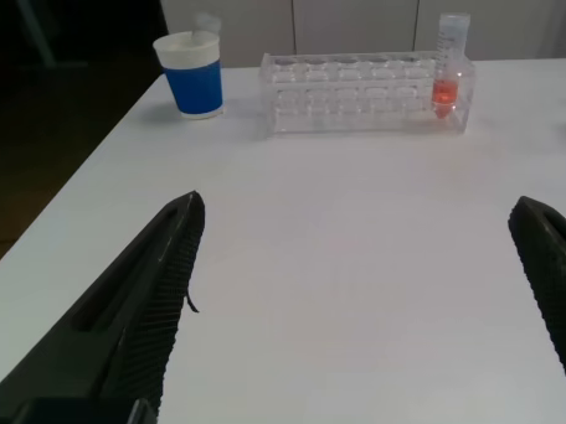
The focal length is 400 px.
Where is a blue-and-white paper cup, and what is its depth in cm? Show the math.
Position in the image: (186, 50)
Opposite edges: (186, 32), (190, 118)
Size in the image = sqrt((190 - 186)^2 + (118 - 32)^2) = 86 px
Actual size: about 10.7 cm
Distance from the camera = focal length * actual size / size in the image = 400 * 10.7 / 86 = 49.8 cm
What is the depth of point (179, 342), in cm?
26.6
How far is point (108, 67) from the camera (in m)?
2.943
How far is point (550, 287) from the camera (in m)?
0.102
